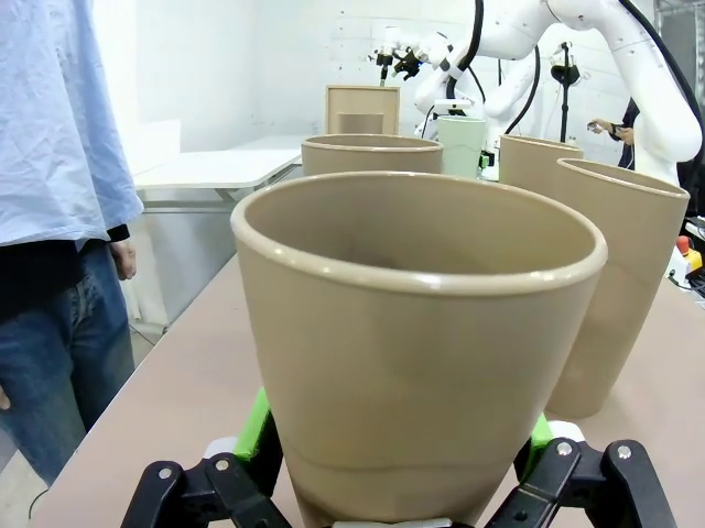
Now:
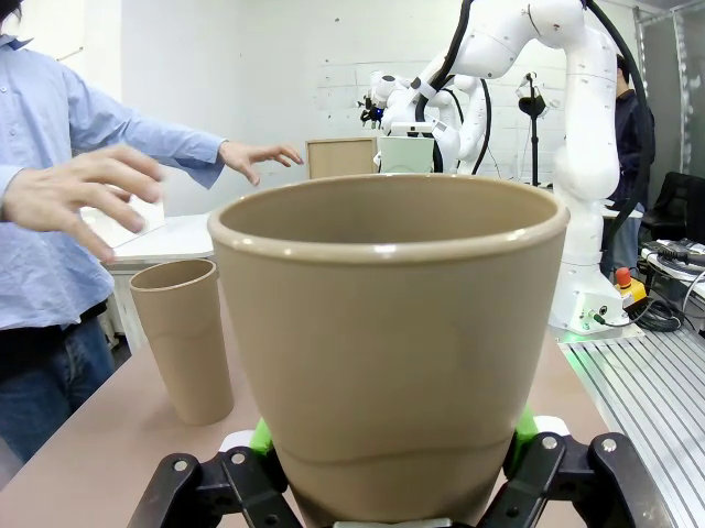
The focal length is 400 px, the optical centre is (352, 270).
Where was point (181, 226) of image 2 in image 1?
[197, 158]
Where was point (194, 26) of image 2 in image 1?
out of view
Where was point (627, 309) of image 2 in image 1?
[687, 276]
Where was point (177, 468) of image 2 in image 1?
on the gripper
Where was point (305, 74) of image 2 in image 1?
[319, 23]
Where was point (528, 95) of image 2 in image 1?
[561, 63]
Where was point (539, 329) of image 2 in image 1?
on the gripper
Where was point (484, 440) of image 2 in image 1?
on the gripper
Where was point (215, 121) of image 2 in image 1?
[224, 61]
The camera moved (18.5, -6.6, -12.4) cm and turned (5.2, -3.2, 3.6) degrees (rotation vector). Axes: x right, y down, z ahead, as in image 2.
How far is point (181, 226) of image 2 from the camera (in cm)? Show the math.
Same point in image 1: (197, 158)
Lens distortion: too large to triangulate
Depth: about 146.6 cm
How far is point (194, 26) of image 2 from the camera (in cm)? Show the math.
Same point in image 1: out of view, so can't triangulate
Depth: about 223.9 cm
